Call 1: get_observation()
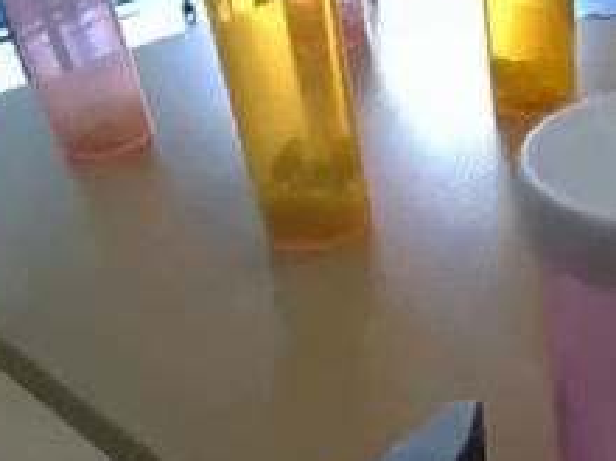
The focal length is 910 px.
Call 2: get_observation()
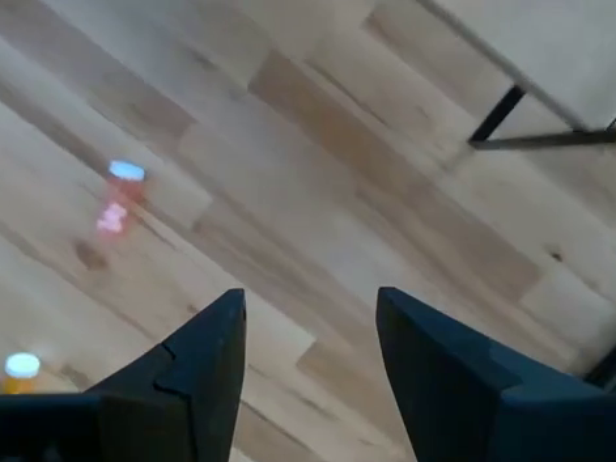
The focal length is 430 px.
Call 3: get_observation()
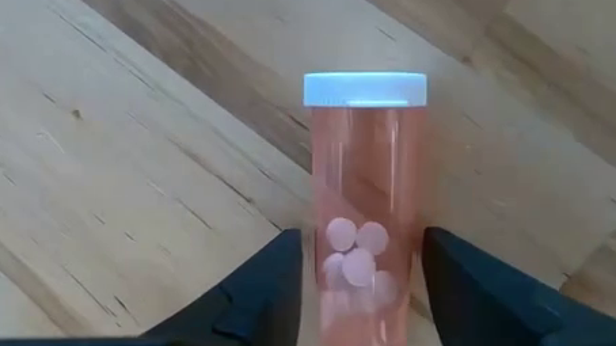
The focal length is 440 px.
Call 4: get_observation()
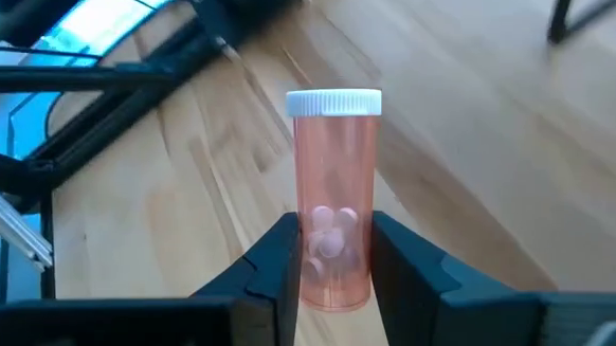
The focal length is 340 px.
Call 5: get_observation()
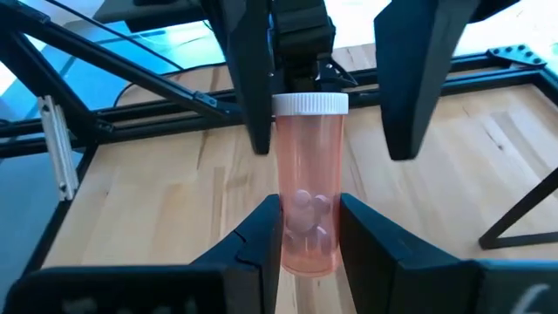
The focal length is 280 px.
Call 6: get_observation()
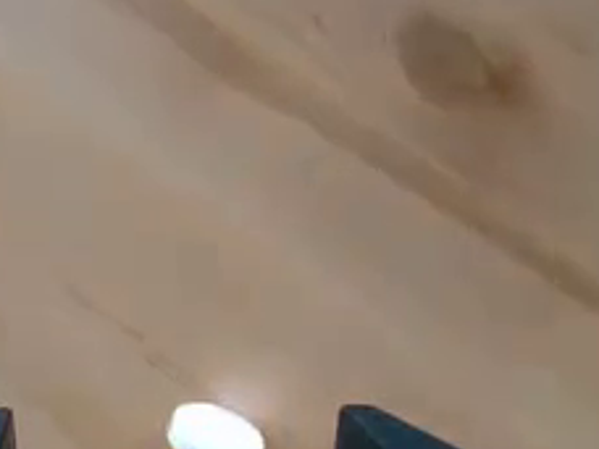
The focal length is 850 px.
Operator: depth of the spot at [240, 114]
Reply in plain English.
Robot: I'd say 240 millimetres.
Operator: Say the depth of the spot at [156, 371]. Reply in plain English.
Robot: I'd say 254 millimetres.
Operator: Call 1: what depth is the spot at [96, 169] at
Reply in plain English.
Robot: 238 millimetres from the camera.
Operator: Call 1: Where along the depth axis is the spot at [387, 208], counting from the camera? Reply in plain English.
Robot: The spot at [387, 208] sits about 198 millimetres away.
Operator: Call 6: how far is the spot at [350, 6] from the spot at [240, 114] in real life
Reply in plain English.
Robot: Roughly 39 millimetres.
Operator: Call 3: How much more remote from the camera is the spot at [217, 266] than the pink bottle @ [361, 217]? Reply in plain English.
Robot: 29 millimetres.
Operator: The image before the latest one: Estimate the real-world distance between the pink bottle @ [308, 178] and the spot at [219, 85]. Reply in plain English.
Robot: Straight line: 477 millimetres.
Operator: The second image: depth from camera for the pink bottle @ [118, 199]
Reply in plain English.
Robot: The depth is 349 millimetres.
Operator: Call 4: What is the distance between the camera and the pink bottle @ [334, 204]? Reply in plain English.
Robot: 96 millimetres.
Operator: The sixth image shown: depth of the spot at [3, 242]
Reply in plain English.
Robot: It's roughly 258 millimetres from the lens.
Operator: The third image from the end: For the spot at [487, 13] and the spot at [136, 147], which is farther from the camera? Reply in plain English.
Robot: The spot at [136, 147], it's more distant.
